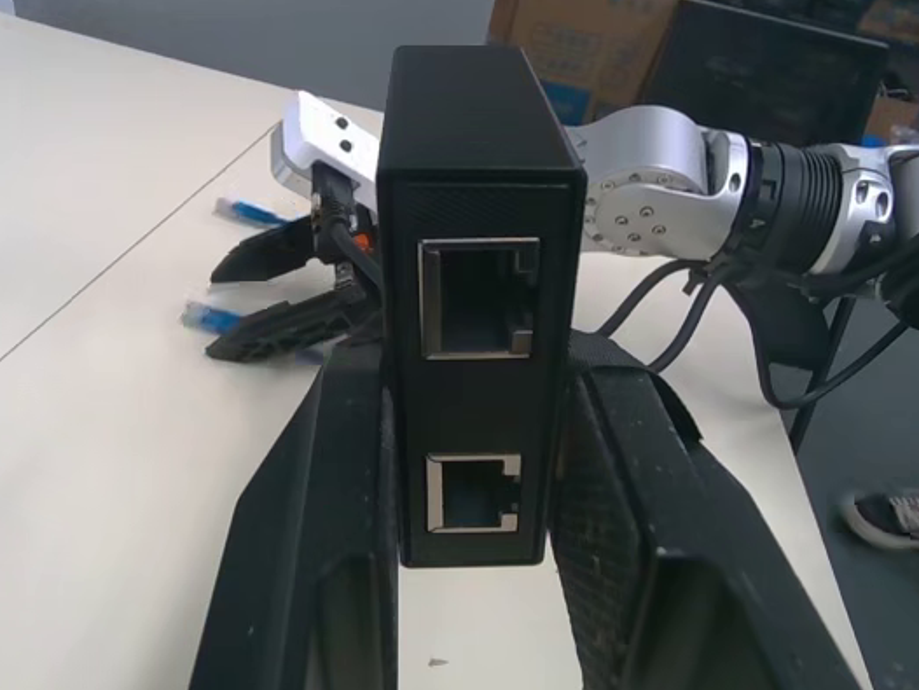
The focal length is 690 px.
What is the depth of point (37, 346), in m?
0.328
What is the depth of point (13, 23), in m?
0.706
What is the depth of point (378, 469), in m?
0.066
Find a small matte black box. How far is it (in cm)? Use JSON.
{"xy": [479, 175], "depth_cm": 6.9}
